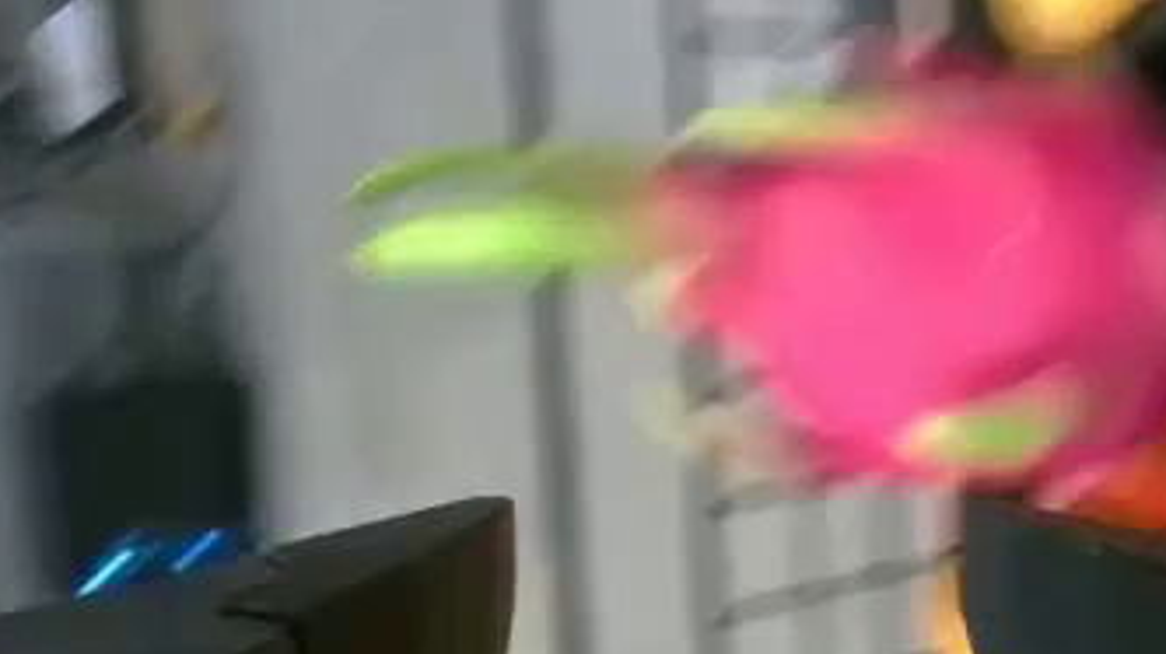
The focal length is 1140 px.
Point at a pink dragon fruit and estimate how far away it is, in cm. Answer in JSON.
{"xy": [936, 246], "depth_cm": 23.5}
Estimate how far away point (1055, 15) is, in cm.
28.4
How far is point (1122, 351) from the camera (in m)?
0.23
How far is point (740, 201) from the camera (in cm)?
25.9
